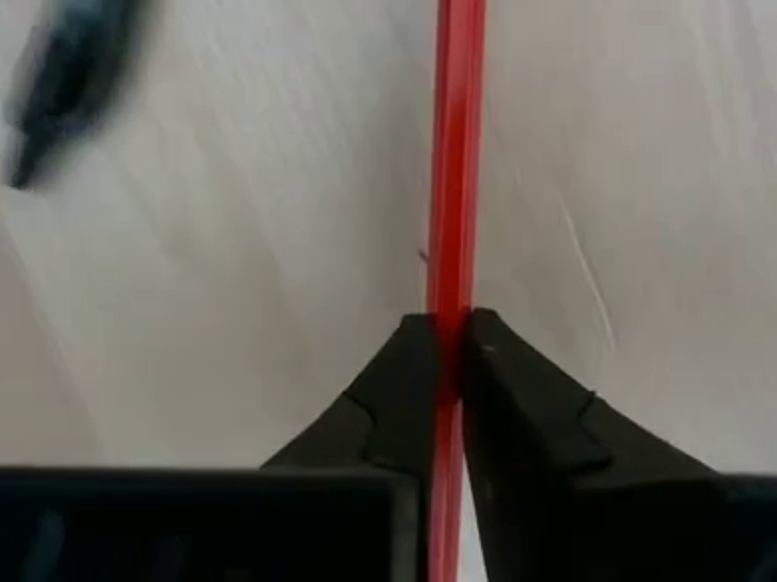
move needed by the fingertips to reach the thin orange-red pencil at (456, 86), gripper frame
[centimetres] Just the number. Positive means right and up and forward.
+0.1, +4.1, +1.8
